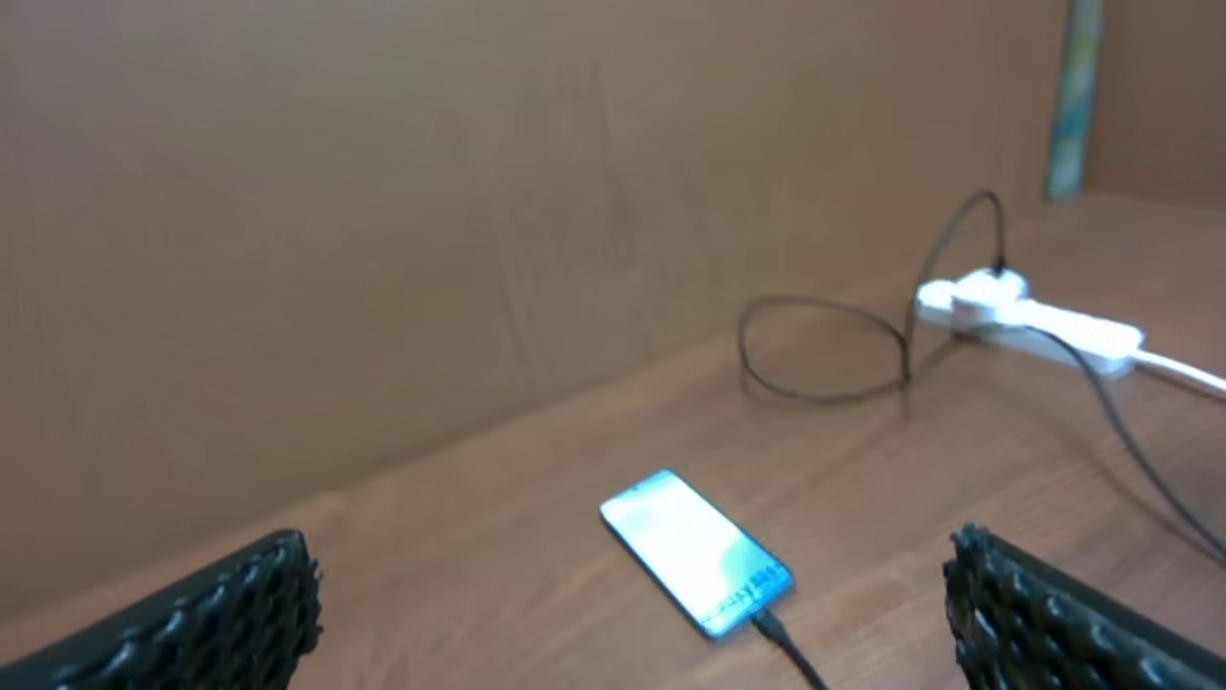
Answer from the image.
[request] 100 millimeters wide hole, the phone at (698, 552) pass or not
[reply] yep
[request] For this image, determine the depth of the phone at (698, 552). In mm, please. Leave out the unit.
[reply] 458
